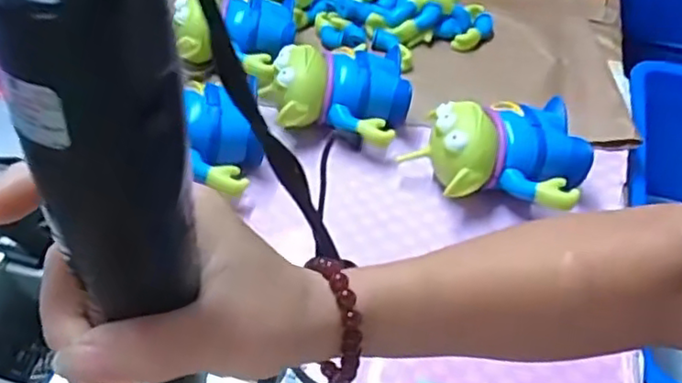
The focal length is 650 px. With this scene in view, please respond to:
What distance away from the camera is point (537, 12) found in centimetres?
83.2

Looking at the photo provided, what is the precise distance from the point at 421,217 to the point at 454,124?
8.6 cm

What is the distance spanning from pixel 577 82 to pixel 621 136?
0.351ft

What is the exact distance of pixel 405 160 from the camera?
1.961 feet

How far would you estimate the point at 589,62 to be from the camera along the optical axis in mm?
745

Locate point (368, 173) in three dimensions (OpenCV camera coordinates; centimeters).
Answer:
(2.6, -1.7, 61.3)

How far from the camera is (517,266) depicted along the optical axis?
286mm

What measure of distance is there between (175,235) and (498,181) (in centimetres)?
41.2

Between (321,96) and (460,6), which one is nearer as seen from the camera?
(321,96)

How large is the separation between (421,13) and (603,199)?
0.315m

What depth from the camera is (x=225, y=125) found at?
0.582m

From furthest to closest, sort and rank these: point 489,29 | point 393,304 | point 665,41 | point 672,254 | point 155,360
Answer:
point 665,41 → point 489,29 → point 672,254 → point 393,304 → point 155,360

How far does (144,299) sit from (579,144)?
0.466m

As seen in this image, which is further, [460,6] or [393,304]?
[460,6]

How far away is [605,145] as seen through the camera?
2.097 ft

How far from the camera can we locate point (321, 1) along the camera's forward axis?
2.627ft

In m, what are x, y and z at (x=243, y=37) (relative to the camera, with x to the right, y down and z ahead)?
(-0.105, -0.165, 0.696)

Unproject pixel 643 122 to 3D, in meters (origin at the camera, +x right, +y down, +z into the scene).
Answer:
(0.384, -0.088, 0.824)

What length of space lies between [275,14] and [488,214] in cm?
33.1

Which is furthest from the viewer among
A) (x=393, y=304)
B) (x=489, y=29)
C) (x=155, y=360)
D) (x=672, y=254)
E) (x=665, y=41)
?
(x=665, y=41)

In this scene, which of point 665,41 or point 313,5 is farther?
point 665,41

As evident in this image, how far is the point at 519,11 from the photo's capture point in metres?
0.822

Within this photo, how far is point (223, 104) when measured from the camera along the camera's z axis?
0.579 m
